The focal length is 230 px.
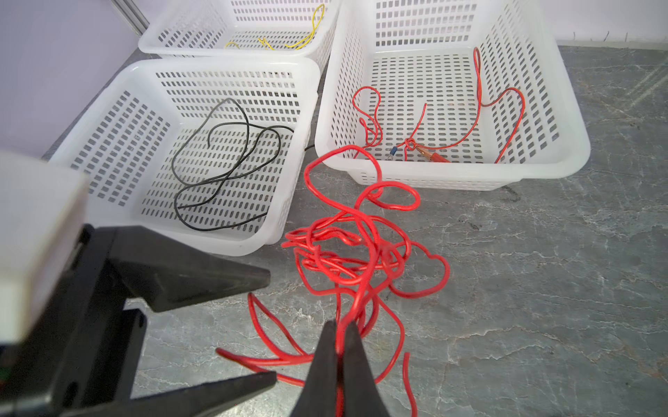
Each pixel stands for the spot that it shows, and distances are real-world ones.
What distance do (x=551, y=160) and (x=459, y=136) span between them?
5.21 inches

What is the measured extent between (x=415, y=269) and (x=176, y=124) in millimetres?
487

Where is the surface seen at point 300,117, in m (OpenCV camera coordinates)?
(-0.045, -0.093, 0.282)

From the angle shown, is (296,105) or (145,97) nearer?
(296,105)

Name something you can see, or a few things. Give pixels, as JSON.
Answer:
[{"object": "yellow cable", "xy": [315, 24]}, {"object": "black cable", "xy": [223, 162]}]

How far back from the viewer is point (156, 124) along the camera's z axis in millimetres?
424

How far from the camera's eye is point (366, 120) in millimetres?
392

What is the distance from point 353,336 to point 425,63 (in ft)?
1.532

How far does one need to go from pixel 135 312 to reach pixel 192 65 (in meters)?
0.363

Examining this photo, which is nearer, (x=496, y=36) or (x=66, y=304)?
(x=66, y=304)

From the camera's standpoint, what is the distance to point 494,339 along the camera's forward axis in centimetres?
25.1

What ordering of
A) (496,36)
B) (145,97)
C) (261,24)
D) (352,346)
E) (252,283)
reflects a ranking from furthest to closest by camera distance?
(261,24)
(145,97)
(496,36)
(252,283)
(352,346)

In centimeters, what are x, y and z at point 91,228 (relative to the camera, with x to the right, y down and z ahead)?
(-12.4, 1.3, 11.8)

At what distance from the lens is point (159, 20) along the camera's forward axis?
44.1 cm

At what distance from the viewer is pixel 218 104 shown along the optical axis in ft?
1.333

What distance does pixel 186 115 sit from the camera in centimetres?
44.4

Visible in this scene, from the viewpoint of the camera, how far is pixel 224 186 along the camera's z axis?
1.249 feet

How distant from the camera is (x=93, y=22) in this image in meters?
0.581
